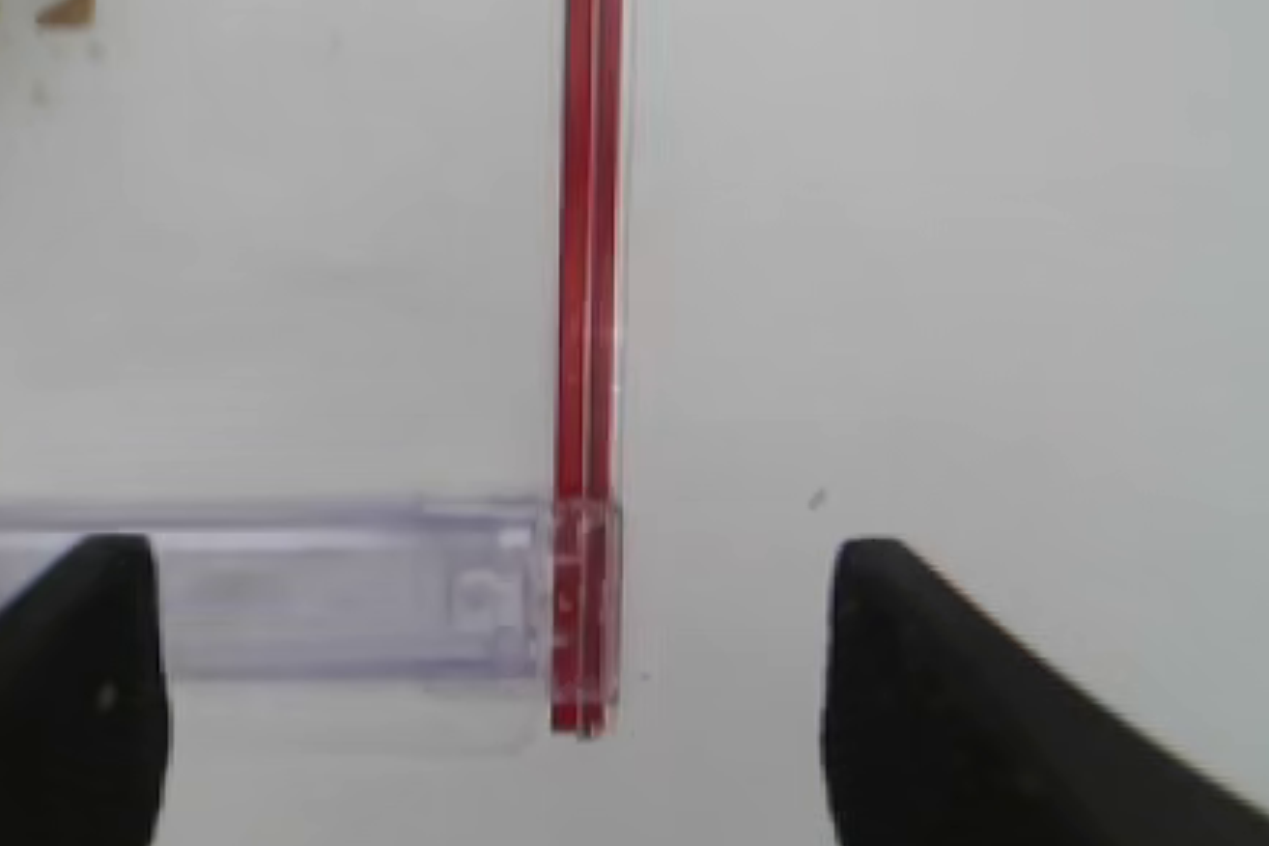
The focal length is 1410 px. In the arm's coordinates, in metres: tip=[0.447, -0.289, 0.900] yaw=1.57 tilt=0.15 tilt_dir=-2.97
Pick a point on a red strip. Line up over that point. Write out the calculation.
Red strip: at (589, 186)
Going straight down, the gripper lands at: (510, 264)
Offset right in the image ≈ 0.014 m
Offset up in the image ≈ 0.014 m
Image right, in the arm's axes = (cos(yaw), sin(yaw)) = (cos(1.57), sin(1.57)) = (0.001, 1.000)
Image up, in the arm's axes = (-sin(yaw), cos(yaw)) = (-1.000, 0.001)
Move = offset right × image right + offset up × image up = 0.014 × (0.001, 1.000) + 0.014 × (-1.000, 0.001) = (-0.014, 0.014) m
Goal = tip + move = (0.447, -0.289) + (-0.014, 0.014) = (0.433, -0.275) m
Distance to move = √((-0.014)² + 0.014²) = 0.01980 m
Lined up before moving (within 0.02 m)? 0.01980 < 0.02, so yes
